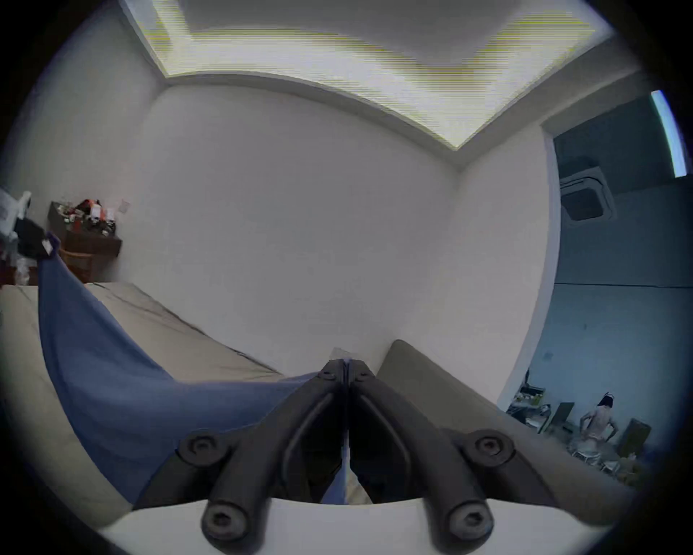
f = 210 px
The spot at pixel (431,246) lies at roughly 51.4 in from the camera.
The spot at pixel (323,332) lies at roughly 47.6 in from the camera.
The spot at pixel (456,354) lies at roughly 29.5 in from the camera.
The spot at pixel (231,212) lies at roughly 44.4 in from the camera.
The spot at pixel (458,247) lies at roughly 42.2 in from the camera.
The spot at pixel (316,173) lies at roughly 47.4 in from the camera.
